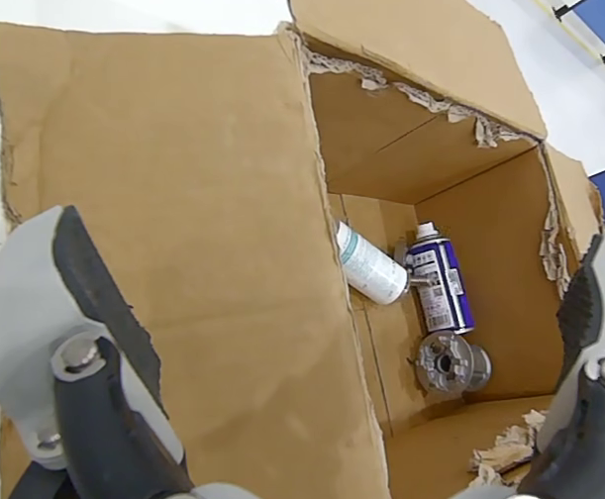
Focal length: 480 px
[request] How far apart are the can at 441,286 and point 553,462 in real space, point to point? Round it.
[reply] Around 15 in.
[request] How long would a straight line from the bottle at 371,269 to point 255,170 be? Round it.
[reply] Around 9 in.
[request] Quick one: point 553,462 or the can at 441,286, which is farther out from the camera?
[reply] The can at 441,286.
[request] Can you tell how far the bottle at 371,269 is from the camera? Round it.
[reply] Around 15 in.
[request] Check the photo: how much farther is point 470,139 than point 94,458? Round it.
[reply] Around 12 in.
